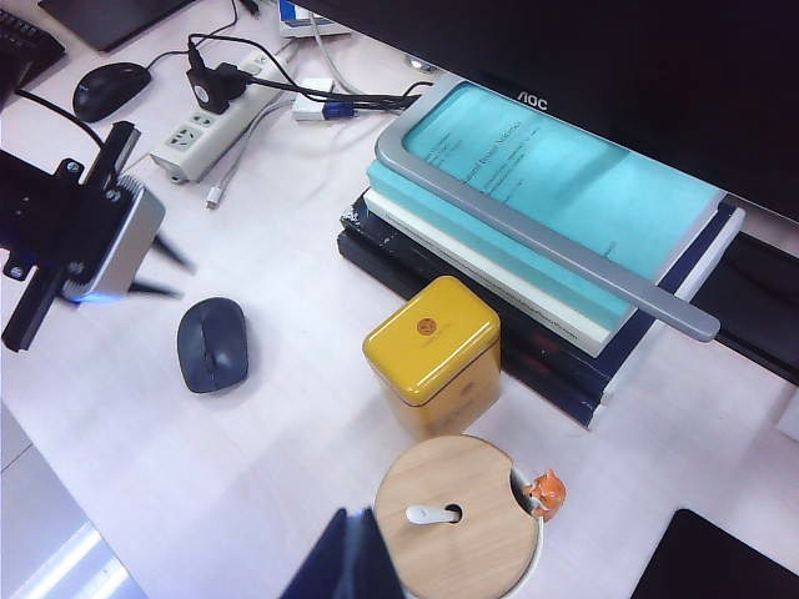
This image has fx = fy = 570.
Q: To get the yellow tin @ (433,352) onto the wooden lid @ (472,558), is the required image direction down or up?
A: Down
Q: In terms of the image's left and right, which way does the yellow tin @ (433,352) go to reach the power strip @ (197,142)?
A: Left
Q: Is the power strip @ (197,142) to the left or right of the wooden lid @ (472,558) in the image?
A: Left
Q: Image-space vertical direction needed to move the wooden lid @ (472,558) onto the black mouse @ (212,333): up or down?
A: Up
